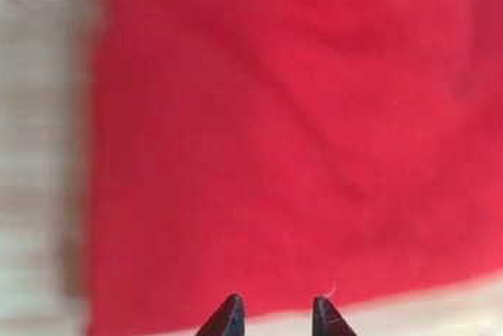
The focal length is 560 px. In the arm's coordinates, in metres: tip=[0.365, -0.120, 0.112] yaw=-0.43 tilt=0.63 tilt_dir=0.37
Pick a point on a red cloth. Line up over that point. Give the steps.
Red cloth: pixel (320, 58)
Where the gripper would land: (170, 199)
Gap right in the image ≈ 0.069 m
Gap up in the image ≈ 0.051 m
Image right, in the arm's axes = (cos(yaw), sin(yaw)) = (cos(-0.43), sin(-0.43)) = (0.909, -0.417)
Image up, in the arm's axes = (-sin(yaw), cos(yaw)) = (0.417, 0.909)
Move = gap right × image right + gap up × image up = 0.069 × (0.909, -0.417) + 0.051 × (0.417, 0.909) = (0.084, 0.018) m
New position = tip + move = (0.365, -0.120) + (0.084, 0.018) = (0.449, -0.102) m
Distance to move = √(0.084² + 0.018²) = 0.086 m
Lined up already (within 0.02 m)? 0.086 ≥ 0.02, so no
